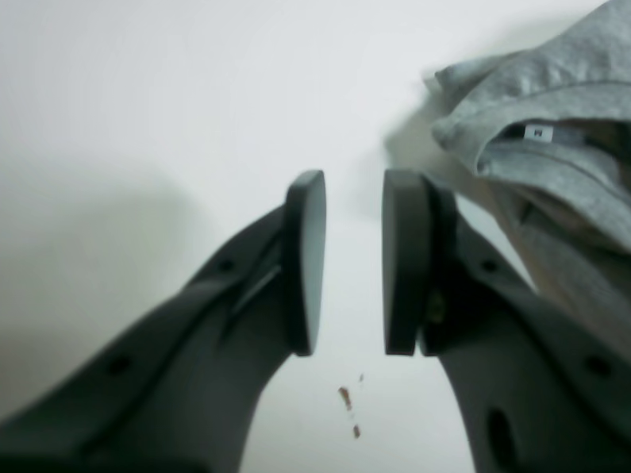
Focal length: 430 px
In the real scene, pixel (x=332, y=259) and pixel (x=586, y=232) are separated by 12 centimetres, point to point.
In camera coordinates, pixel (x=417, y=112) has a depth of 24 centimetres.
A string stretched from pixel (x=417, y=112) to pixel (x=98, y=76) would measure 17 centimetres.
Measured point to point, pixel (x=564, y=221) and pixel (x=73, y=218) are 23 centimetres apart.
